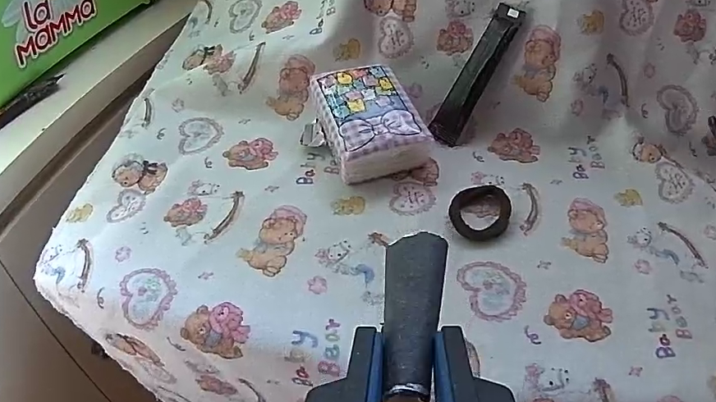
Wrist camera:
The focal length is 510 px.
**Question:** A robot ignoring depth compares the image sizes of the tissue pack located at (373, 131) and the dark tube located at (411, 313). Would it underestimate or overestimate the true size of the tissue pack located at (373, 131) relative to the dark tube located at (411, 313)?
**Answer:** underestimate

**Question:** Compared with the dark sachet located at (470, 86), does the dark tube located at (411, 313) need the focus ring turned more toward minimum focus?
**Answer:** yes

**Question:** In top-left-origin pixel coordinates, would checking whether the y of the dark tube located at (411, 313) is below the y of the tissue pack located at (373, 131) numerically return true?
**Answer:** no

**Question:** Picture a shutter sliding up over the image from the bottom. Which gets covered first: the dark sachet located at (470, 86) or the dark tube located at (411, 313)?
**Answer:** the dark tube

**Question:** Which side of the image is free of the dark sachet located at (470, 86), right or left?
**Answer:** left

